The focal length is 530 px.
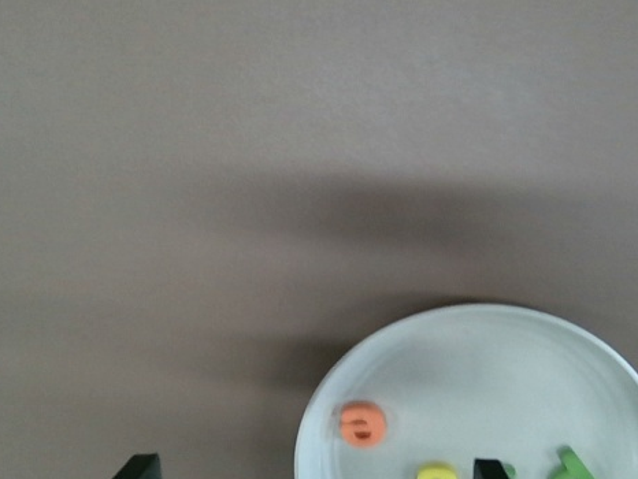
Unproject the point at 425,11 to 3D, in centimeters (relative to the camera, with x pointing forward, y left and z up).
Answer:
(26.2, -5.2, 11.1)

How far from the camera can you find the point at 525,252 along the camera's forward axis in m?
0.271

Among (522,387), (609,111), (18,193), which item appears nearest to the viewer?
(609,111)

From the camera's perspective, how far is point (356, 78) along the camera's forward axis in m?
0.273

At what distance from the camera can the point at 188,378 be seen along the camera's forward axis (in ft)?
1.041

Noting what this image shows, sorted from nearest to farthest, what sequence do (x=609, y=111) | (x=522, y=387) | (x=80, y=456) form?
(x=609, y=111), (x=522, y=387), (x=80, y=456)

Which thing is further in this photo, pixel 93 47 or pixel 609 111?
pixel 93 47

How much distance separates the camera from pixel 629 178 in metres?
0.256

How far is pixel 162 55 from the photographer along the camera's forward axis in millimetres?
288

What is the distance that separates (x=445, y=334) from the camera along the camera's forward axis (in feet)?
0.915

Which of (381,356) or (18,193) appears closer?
(381,356)

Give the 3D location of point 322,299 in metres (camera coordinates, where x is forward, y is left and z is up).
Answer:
(0.294, -0.002, -0.033)

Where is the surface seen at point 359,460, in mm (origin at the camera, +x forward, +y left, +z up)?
(299, -23, -129)

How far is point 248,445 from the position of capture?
1.043ft

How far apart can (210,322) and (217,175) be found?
8.4 cm

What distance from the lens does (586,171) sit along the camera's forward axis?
0.852ft

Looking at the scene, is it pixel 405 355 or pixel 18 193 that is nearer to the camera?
pixel 405 355

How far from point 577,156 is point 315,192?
0.134m

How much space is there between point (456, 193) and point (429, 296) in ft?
0.187

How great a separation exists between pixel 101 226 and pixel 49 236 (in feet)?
0.110

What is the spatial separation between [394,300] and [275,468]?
0.130 meters

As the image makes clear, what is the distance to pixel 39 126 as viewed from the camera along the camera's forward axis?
1.007 ft
